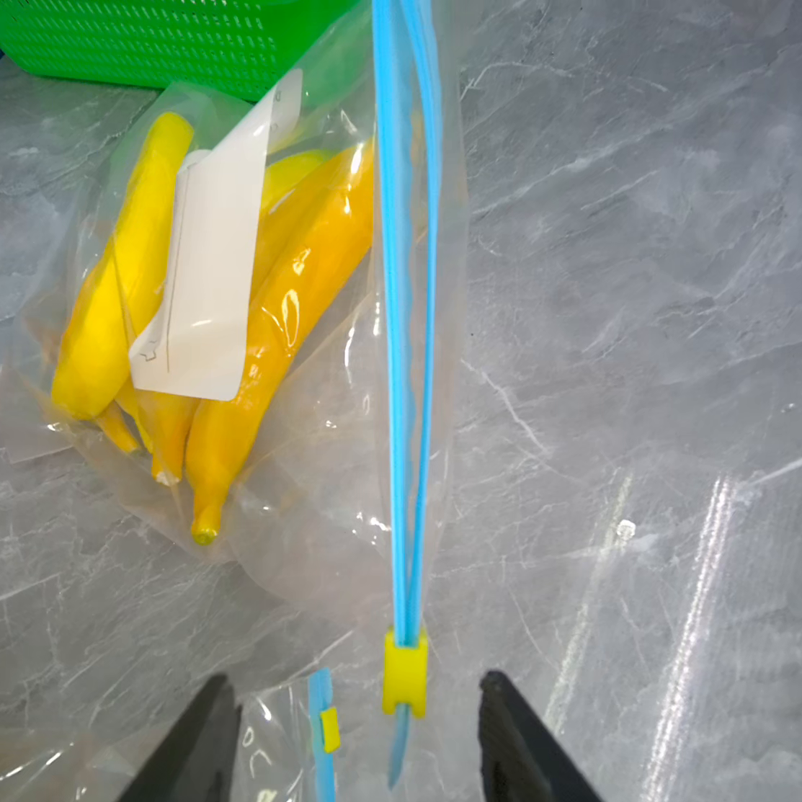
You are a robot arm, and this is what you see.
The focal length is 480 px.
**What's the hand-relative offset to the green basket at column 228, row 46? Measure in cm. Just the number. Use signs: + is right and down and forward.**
[-8.5, -15.0, 31.9]

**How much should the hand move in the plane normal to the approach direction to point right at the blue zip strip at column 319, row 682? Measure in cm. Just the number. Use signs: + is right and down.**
[-1.9, 11.3]

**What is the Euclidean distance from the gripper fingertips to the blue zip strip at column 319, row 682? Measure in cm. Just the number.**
14.4

